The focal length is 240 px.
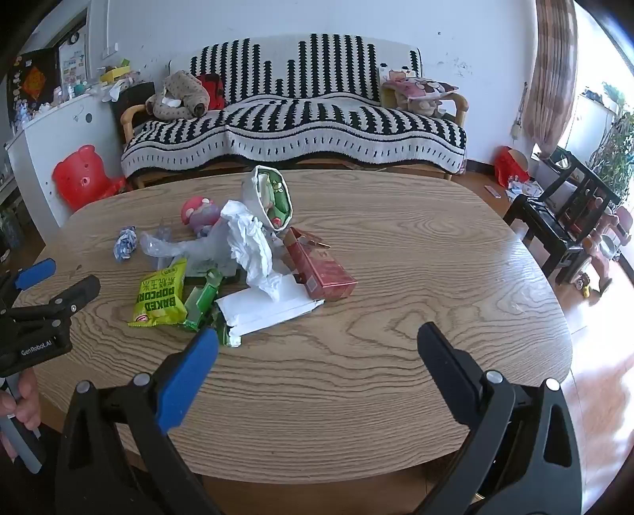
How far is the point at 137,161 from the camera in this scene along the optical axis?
853mm

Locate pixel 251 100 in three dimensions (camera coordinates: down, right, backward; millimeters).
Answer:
(-922, -387, -1144)

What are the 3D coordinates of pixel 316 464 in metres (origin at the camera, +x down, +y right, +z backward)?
(0.173, -0.001, -0.151)

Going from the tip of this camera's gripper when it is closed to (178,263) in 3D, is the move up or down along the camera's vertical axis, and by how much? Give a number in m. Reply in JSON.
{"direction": "up", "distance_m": 0.032}

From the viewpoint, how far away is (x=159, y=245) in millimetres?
262

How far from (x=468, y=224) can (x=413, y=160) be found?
2.167 feet

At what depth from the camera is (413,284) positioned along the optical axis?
0.968 feet

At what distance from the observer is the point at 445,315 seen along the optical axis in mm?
259

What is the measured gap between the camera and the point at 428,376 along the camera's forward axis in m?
0.208

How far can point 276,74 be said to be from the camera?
1091 mm

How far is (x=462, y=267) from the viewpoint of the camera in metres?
0.315

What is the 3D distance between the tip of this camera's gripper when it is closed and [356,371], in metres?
0.119

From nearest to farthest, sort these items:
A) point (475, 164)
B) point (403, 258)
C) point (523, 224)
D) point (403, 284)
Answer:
1. point (403, 284)
2. point (403, 258)
3. point (523, 224)
4. point (475, 164)

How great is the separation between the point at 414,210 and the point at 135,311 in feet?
1.498

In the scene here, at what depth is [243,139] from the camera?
854 mm

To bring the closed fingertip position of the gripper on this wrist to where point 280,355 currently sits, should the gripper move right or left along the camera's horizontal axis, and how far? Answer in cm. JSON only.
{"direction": "left", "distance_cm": 3.8}

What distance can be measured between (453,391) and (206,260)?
11.54 inches

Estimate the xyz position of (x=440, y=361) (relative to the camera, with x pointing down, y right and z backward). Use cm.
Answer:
(4.0, 4.8, -8.2)

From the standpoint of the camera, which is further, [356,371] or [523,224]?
[523,224]

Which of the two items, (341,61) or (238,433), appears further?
(341,61)

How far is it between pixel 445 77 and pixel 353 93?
801 millimetres

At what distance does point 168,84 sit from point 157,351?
150.0cm

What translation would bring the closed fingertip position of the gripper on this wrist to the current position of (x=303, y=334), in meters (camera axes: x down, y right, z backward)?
(0.042, -0.016, -0.115)

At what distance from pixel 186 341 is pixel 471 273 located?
0.387m

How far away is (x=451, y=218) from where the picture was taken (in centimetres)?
40.6

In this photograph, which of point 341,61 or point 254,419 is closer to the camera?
point 254,419

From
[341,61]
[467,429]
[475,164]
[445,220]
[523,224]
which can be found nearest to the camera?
[467,429]
